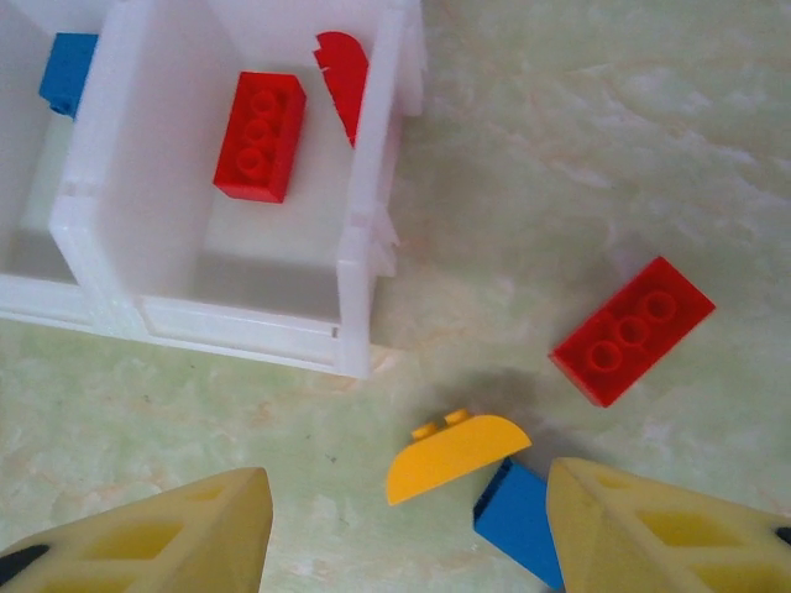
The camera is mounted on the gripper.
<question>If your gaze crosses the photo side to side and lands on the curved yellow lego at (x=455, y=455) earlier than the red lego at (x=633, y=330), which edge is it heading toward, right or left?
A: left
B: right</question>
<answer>B</answer>
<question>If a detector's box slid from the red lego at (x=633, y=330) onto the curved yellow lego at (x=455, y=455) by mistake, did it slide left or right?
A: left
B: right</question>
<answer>A</answer>
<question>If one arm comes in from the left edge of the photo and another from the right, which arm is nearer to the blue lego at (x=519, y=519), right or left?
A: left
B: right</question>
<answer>B</answer>
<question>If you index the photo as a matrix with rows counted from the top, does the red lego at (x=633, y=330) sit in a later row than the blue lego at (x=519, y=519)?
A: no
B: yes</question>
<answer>A</answer>
